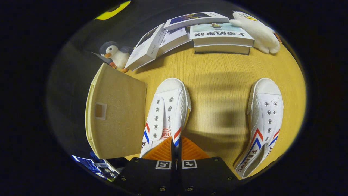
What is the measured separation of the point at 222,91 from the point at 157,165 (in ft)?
0.631

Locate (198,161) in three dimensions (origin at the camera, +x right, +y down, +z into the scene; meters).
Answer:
(0.019, 0.065, 0.064)

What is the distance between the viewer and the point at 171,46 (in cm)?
22.4

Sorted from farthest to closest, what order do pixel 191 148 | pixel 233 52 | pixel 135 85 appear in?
pixel 135 85 > pixel 233 52 > pixel 191 148

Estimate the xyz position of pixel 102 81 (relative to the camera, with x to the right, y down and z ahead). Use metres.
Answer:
(-0.170, -0.053, 0.144)

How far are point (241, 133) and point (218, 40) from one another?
241 millimetres

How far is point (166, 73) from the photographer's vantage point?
10.47 inches

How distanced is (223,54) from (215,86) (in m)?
0.115

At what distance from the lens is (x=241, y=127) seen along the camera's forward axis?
0.147m

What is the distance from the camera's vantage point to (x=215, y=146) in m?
0.167

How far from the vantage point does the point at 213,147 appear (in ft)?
0.554

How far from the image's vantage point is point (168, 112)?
0.482 feet

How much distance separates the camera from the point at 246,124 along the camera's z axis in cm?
14.4

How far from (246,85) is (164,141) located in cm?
20.8

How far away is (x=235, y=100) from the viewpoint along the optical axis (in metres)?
0.164

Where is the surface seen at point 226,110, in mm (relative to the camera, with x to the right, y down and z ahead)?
(104, 22, 171)

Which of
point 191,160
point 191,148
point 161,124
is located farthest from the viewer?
point 161,124

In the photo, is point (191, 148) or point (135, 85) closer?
point (191, 148)

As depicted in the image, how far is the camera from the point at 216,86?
0.188 meters

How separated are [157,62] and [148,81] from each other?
88mm

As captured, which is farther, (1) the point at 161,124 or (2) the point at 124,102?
(2) the point at 124,102

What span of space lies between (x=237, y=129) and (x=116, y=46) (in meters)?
0.546

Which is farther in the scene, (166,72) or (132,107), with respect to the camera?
(166,72)
